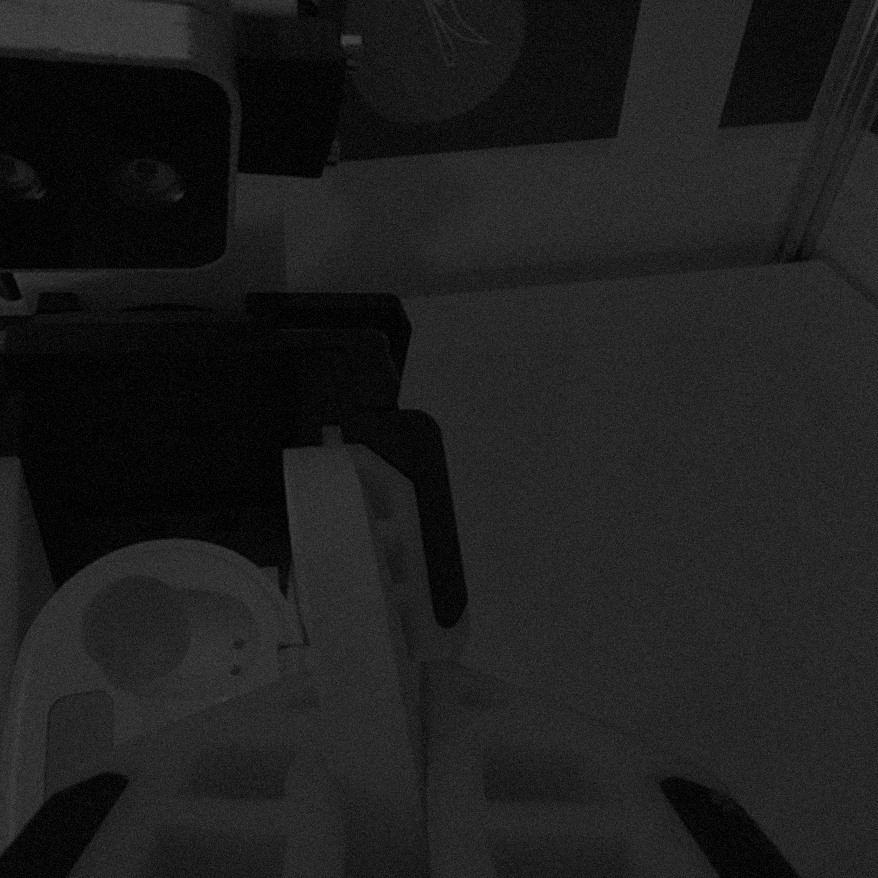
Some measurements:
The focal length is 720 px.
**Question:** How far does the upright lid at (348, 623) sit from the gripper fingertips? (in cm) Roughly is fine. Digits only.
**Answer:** 3

